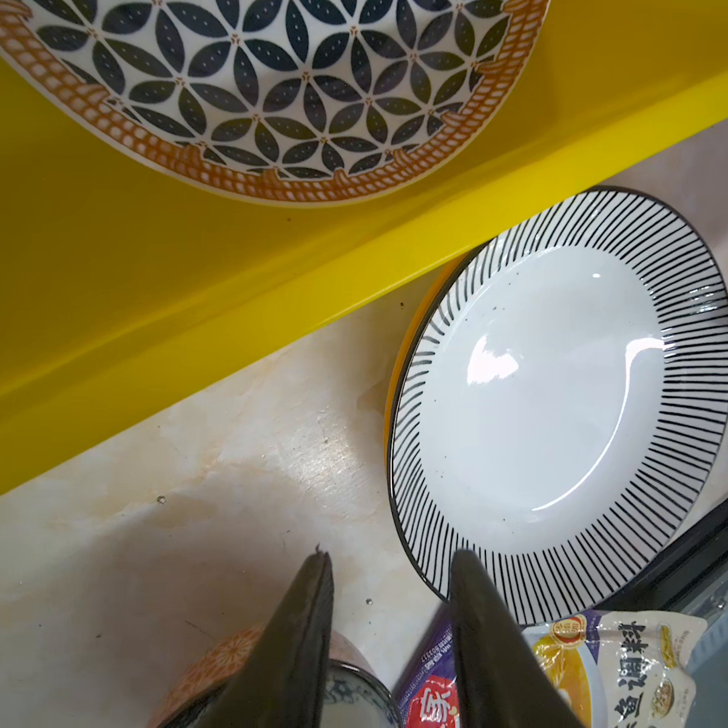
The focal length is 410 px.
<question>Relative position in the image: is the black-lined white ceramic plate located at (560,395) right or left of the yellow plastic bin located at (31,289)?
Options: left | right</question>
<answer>right</answer>
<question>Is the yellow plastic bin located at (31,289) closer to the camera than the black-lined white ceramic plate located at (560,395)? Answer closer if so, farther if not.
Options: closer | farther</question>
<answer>closer</answer>
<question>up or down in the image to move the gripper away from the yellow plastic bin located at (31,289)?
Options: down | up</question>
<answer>down</answer>
